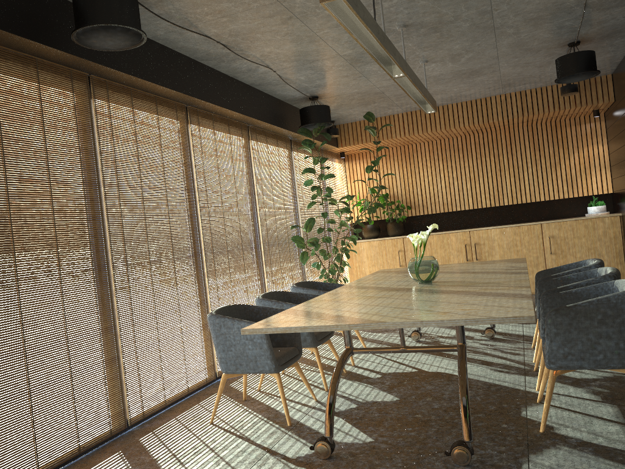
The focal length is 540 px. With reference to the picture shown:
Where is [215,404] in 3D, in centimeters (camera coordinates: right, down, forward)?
(-82, 145, 460)

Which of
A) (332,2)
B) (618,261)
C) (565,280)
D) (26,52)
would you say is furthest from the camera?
(618,261)

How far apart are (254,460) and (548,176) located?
27.2 feet

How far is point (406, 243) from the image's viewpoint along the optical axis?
1037 centimetres

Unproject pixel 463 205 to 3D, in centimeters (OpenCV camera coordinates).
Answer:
(294, -57, 1055)

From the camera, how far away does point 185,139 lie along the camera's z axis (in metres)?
5.92

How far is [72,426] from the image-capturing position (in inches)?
161

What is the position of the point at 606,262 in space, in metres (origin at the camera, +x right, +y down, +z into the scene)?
(4.99, 0.48, 9.17)

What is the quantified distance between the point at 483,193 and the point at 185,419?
24.8ft

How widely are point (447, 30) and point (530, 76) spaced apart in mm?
3017

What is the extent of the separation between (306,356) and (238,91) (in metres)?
3.38

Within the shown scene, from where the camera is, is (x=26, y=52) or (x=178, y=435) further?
(x=178, y=435)

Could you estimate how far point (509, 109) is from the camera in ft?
29.9

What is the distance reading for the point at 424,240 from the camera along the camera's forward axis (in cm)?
504

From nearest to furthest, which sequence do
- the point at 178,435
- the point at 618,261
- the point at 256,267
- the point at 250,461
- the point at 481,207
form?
the point at 250,461 < the point at 178,435 < the point at 256,267 < the point at 618,261 < the point at 481,207

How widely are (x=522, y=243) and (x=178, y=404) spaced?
6.84m

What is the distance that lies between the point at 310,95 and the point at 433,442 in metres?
5.43

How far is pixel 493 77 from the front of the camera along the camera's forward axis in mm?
7944

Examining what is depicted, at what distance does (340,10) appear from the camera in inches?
134

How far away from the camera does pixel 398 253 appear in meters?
10.3

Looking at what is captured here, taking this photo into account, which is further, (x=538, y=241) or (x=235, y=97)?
(x=538, y=241)

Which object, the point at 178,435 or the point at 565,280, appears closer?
the point at 178,435

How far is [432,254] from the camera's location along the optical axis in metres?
10.2
